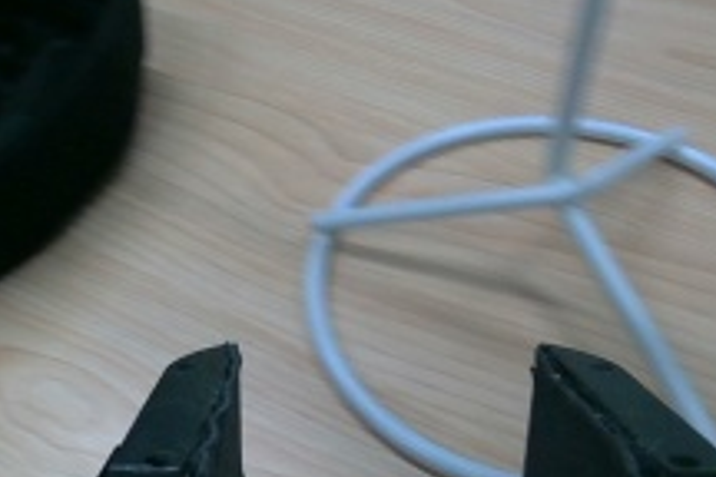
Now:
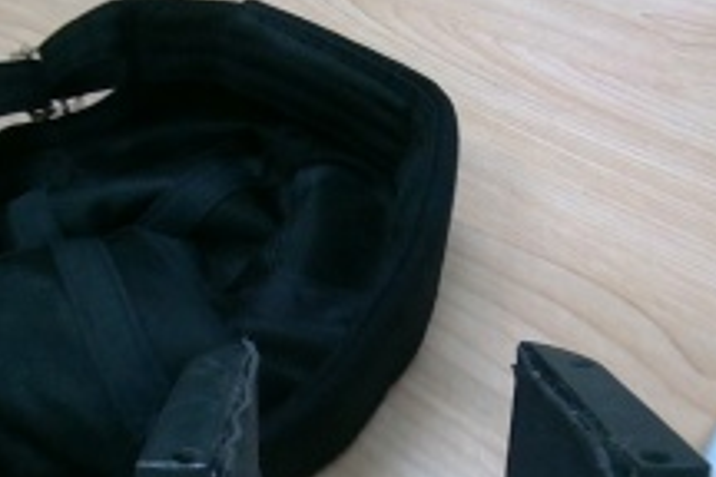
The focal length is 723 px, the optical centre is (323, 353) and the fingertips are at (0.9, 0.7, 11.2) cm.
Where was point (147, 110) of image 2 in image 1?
out of view
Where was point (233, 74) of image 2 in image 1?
out of view
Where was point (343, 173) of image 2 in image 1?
[72, 43]
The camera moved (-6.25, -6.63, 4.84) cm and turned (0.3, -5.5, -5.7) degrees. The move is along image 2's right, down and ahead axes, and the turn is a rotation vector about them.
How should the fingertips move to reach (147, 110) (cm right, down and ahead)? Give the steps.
Same point in image 1: out of view, so can't triangulate
Estimated depth ≈ 25.0 cm
Right of the camera = (x − centre x) × depth ÷ focal length = (147 − 323) × 25.0 ÷ 723 = -6.1 cm
Down from the camera = (y − centre y) × depth ÷ focal length = (110 − 353) × 25.0 ÷ 723 = -8.4 cm
From the fingertips = (right, down, depth) − fingertips = (-6.1, -8.4, 25.0) − (0.9, 0.7, 11.2) = (-7.0, -9.1, 13.8) cm
Would closing now pinch that exact spot? no
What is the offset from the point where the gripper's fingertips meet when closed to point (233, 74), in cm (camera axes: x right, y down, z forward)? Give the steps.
Same point in image 1: out of view, so can't triangulate
Estimated depth ≈ 23.0 cm
Right of the camera = (x − centre x) × depth ÷ focal length = (233 − 323) × 23.0 ÷ 723 = -2.9 cm
Down from the camera = (y − centre y) × depth ÷ focal length = (74 − 353) × 23.0 ÷ 723 = -8.9 cm
From the fingertips = (right, down, depth) − fingertips = (-2.9, -8.9, 23.0) − (0.9, 0.7, 11.2) = (-3.8, -9.6, 11.8) cm
Would closing now pinch that exact spot? no
